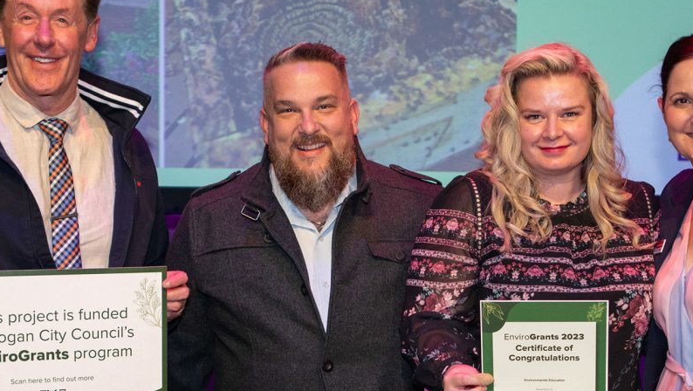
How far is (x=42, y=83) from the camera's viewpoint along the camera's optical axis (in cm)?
241

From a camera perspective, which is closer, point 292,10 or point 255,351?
point 255,351

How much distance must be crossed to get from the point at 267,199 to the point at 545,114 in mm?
774

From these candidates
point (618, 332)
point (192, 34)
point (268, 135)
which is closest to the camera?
point (618, 332)

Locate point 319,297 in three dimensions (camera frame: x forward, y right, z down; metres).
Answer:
(2.52, -0.07, 0.27)

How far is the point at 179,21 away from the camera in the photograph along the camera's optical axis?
4159 millimetres

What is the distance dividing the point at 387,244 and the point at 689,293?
2.55 feet

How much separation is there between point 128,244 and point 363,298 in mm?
631

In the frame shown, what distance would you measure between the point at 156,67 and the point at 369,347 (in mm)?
2131

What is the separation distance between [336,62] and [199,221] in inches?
23.0

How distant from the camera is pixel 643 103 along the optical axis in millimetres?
4156

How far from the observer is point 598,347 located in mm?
2133

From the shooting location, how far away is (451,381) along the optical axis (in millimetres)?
2128

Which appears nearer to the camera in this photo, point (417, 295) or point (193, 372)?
point (417, 295)

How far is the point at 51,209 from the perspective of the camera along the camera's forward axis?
7.90ft

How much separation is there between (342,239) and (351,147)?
0.27 meters

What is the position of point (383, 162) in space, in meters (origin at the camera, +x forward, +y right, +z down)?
(4.24, 0.17, -0.15)

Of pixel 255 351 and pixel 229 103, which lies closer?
pixel 255 351

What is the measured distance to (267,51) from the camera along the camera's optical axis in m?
4.18

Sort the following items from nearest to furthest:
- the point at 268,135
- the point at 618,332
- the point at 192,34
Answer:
the point at 618,332, the point at 268,135, the point at 192,34

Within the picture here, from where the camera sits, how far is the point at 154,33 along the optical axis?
164 inches

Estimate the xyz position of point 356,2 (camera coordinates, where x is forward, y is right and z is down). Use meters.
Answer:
(4.19, 0.04, -0.85)

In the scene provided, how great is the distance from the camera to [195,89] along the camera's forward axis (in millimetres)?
4179
